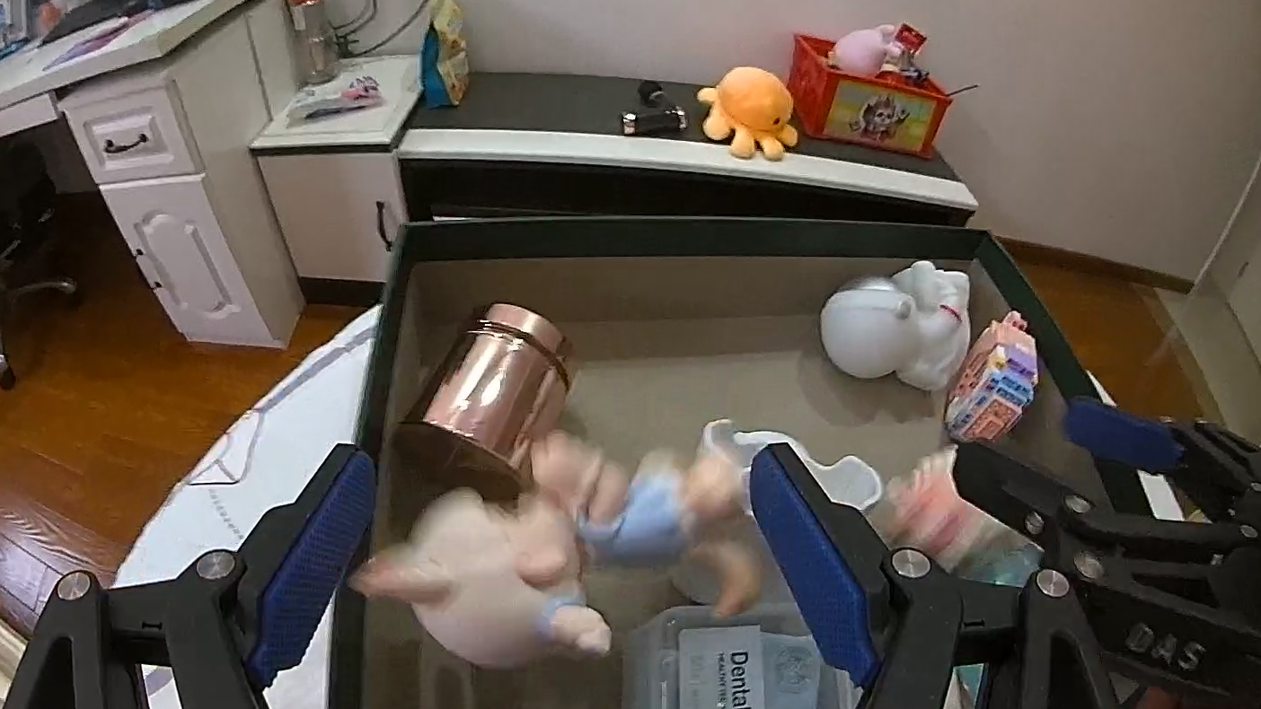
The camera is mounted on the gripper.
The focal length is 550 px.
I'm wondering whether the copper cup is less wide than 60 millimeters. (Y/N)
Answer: Y.
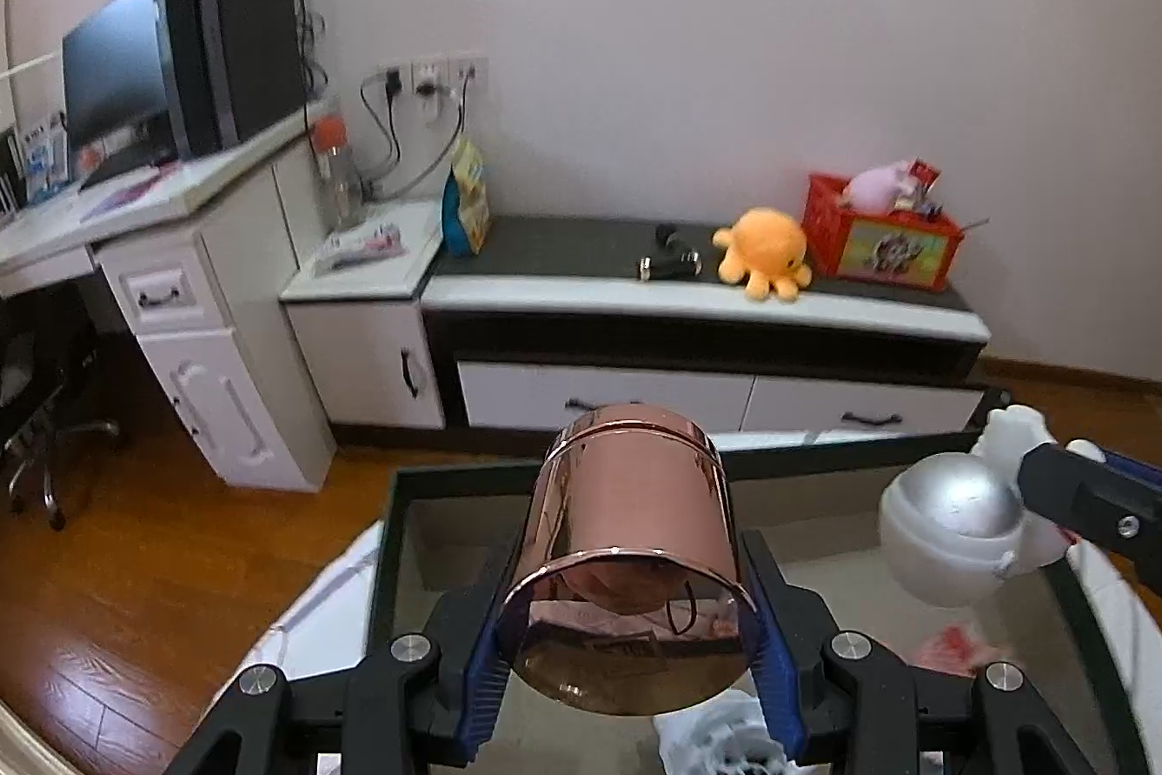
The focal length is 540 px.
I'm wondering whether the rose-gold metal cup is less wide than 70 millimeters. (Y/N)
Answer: Y.
